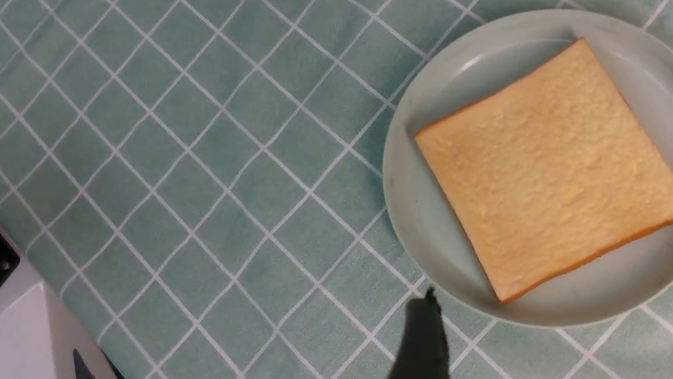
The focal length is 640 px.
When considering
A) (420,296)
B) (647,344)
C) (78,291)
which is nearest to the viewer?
(647,344)

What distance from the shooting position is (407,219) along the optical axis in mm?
402

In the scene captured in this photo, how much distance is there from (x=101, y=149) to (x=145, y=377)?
18.2 centimetres

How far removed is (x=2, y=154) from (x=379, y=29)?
33.7 centimetres

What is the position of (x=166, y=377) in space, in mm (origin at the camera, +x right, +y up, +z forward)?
(-117, -130, 447)

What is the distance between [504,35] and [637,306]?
180mm

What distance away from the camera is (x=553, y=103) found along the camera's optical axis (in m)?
0.365

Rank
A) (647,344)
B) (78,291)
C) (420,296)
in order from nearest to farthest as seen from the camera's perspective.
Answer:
(647,344), (420,296), (78,291)

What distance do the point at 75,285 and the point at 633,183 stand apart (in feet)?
1.295

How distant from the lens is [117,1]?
1.800 feet

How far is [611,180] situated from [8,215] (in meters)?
0.456

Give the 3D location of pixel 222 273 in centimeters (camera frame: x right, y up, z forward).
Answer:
(-8.0, -5.8, 45.1)

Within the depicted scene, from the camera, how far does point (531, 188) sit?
0.368 meters

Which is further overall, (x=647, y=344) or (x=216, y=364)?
(x=216, y=364)

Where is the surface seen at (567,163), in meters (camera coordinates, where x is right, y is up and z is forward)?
(0.131, 0.015, 0.362)

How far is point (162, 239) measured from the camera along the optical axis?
47.5cm

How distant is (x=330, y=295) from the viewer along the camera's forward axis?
0.419m

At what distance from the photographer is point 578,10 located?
0.406 meters

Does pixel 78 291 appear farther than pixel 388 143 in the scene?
Yes

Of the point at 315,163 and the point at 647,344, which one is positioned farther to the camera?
the point at 315,163

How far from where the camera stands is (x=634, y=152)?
0.355 metres

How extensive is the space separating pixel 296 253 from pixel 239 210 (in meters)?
0.056

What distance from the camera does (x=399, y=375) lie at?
90 mm
